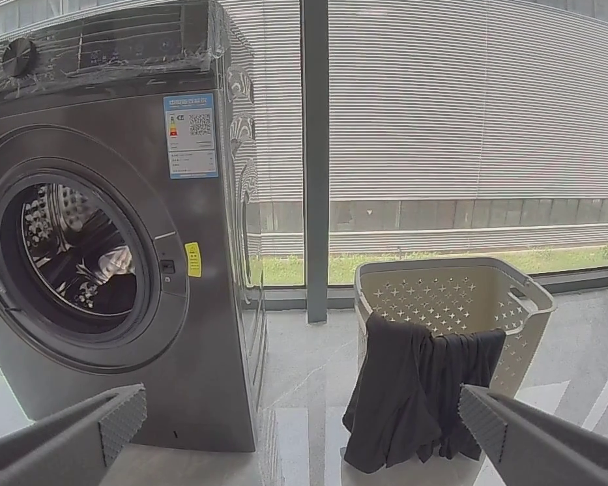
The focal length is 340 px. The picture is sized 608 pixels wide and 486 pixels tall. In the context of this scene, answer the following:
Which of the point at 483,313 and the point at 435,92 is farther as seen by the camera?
the point at 435,92

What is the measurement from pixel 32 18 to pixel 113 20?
0.989 meters

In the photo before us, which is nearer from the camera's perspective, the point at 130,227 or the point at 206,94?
the point at 206,94

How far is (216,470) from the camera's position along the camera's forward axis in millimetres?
629

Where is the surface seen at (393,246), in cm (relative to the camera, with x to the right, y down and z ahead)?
(32.4, 1.4, 120.2)

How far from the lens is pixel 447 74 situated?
97.0cm

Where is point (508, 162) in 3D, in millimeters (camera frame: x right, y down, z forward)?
(738, -280, 1090)

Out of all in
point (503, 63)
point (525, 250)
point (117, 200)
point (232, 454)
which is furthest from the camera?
point (525, 250)

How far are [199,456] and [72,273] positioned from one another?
19.26 inches

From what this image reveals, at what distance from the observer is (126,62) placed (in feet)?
1.199

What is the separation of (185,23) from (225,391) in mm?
591

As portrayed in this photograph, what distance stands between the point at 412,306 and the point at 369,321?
29.8cm

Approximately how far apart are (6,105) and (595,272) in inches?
79.17

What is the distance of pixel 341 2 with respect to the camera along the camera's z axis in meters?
0.880

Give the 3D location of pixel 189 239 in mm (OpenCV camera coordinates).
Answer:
(-163, -4, 468)

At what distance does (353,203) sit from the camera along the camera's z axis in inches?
44.74

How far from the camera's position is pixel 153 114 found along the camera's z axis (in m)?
0.400

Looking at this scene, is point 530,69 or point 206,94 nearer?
point 206,94

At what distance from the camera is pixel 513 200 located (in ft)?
3.772

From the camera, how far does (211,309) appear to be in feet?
1.687

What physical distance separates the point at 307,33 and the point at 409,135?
46.4 centimetres

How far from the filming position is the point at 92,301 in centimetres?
64.9

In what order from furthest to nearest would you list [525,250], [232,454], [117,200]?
[525,250]
[232,454]
[117,200]
